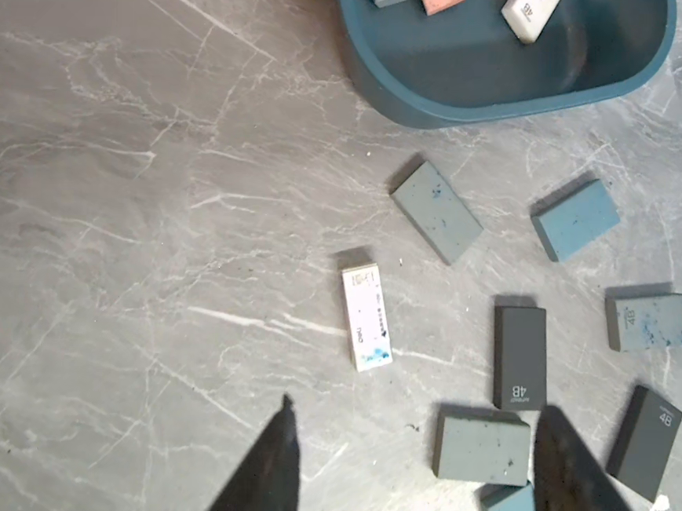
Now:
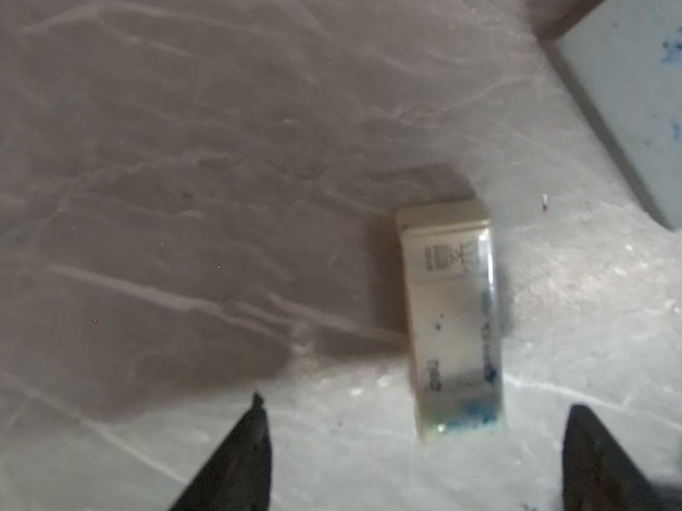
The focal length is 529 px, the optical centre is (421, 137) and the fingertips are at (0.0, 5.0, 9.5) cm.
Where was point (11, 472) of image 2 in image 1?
[156, 422]
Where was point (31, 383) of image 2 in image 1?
[174, 369]
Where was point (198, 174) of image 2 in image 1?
[256, 260]
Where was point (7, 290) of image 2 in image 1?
[169, 320]
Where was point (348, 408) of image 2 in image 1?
[321, 372]
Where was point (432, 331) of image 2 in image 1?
[357, 313]
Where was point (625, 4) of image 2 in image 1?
[416, 178]
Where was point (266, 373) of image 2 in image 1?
[282, 354]
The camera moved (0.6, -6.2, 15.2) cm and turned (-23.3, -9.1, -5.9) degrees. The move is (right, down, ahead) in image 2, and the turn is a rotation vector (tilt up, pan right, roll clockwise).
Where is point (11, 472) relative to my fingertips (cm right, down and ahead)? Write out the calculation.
Same point in image 1: (156, 422)
Lens distortion: small
With the camera's turn undone = (156, 422) rotated by (23.3, 9.1, 5.9) degrees = (263, 155)
Parallax in y = 155 - 472 = -317 px
Pixels from centre = 155 - 137 = 18 px
Depth = (focal length × move down - pixels from centre × move ahead) / parallax = (529 × (-6.2) - 18 × 15.2) / (-317) = (-3279.8 - 273.6) / (-317) = -3553.4 / (-317) = 11.2 cm
Right of the camera ≈ -8.7 cm
Down from the camera ≈ 6.7 cm
Offset = (right, down, depth) - fingertips = (-8.7, 6.7, 11.2) - (0.0, 5.0, 9.5) = (-8.7, 1.7, 1.7) cm
Between the fingers? no
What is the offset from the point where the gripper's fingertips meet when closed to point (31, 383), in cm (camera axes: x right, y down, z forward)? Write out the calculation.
Same point in image 1: (174, 369)
Lens distortion: small
With the camera's turn undone = (174, 369) rotated by (23.3, 9.1, 5.9) degrees = (276, 116)
Parallax in y = 116 - 383 = -267 px
Pixels from centre = 116 - 137 = -21 px
Depth = (focal length × move down - pixels from centre × move ahead) / parallax = (529 × (-6.2) - (-21) × 15.2) / (-267) = (-3279.8 - (-319.2)) / (-267) = -2960.6 / (-267) = 11.1 cm
Right of the camera ≈ -8.2 cm
Down from the camera ≈ 4.8 cm
Offset = (right, down, depth) - fingertips = (-8.2, 4.8, 11.1) - (0.0, 5.0, 9.5) = (-8.2, -0.2, 1.6) cm
Between the fingers? no
